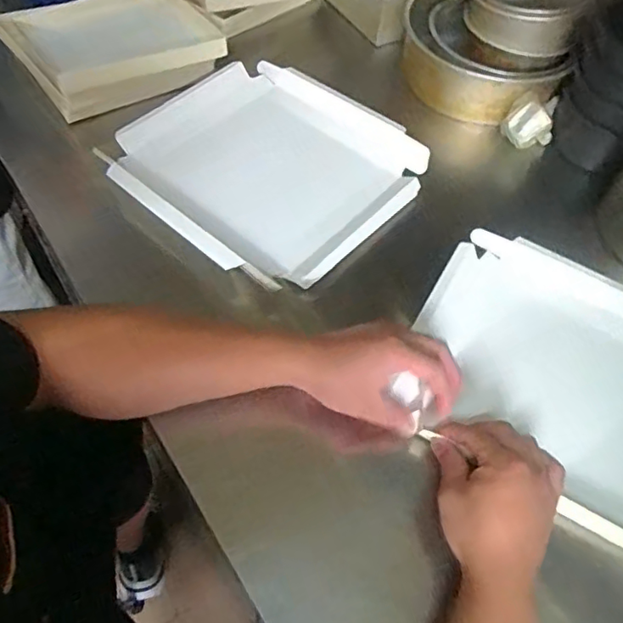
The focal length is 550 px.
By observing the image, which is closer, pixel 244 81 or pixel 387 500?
pixel 387 500

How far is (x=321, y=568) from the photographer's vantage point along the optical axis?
17.83 inches

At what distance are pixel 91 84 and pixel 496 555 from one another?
67.2 cm

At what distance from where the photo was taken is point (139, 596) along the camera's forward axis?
41.86 inches

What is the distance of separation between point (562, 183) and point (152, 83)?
0.58 metres

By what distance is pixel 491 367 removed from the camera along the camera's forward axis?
0.57 metres

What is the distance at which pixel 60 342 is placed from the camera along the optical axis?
1.513 ft

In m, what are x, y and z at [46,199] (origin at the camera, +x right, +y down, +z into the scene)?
(-0.546, -0.230, 1.124)

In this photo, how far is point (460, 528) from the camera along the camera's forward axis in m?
0.42

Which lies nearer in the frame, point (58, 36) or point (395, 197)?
point (395, 197)

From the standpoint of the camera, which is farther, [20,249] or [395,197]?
[20,249]

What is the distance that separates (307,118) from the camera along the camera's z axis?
2.490 ft

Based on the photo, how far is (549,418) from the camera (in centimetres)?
54.4

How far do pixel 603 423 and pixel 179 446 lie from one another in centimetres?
41.3

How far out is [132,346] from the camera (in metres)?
0.47

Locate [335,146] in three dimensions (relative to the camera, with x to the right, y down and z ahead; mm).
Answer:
(33, -225, 745)

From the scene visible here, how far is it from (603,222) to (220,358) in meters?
0.53

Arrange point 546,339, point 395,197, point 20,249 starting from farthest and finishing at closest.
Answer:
point 20,249, point 395,197, point 546,339

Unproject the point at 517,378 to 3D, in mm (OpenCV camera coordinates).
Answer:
(213, 70, 565)

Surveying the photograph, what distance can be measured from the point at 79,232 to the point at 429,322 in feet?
2.99

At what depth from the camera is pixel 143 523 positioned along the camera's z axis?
1.04 metres

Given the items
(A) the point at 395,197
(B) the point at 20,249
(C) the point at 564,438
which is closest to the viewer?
(C) the point at 564,438

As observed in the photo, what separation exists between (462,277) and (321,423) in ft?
0.73
